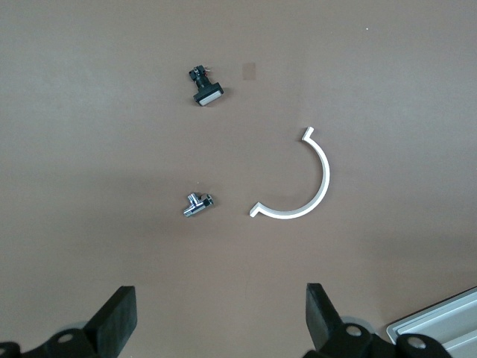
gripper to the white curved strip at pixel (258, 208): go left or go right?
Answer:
Right.
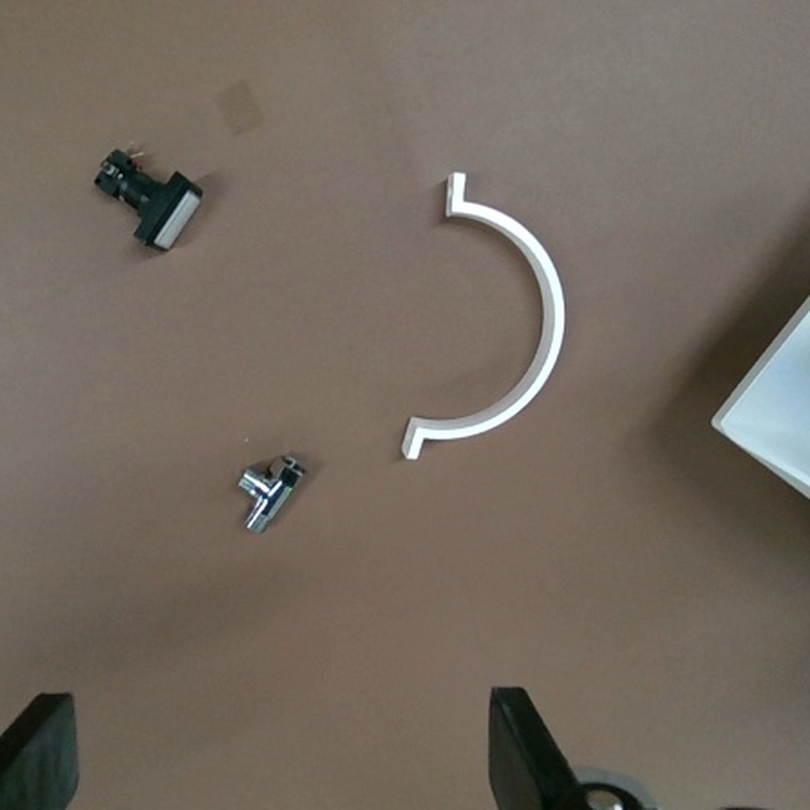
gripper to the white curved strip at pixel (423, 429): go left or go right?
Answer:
Right.
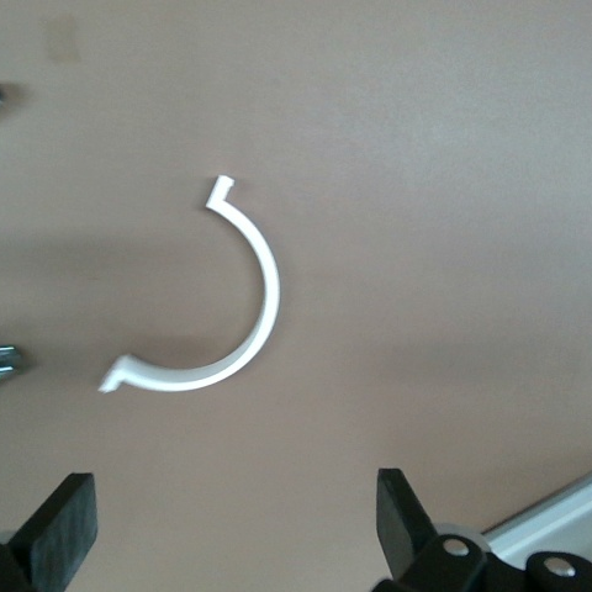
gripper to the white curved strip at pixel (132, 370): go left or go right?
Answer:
Left.
